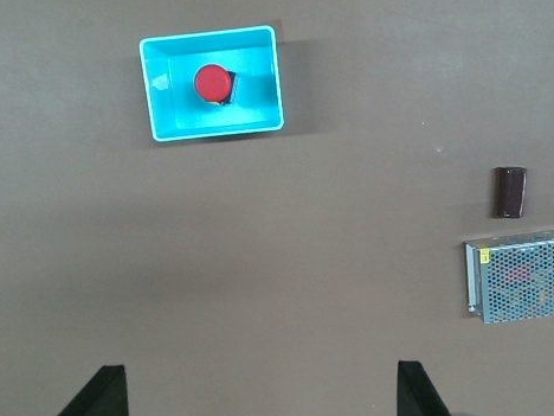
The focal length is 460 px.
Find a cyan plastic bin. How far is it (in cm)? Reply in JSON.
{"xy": [173, 59], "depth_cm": 54.8}
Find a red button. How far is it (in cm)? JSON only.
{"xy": [212, 77], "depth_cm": 48.1}
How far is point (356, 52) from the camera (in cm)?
55.0
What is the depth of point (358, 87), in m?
0.56
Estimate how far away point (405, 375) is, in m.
0.14
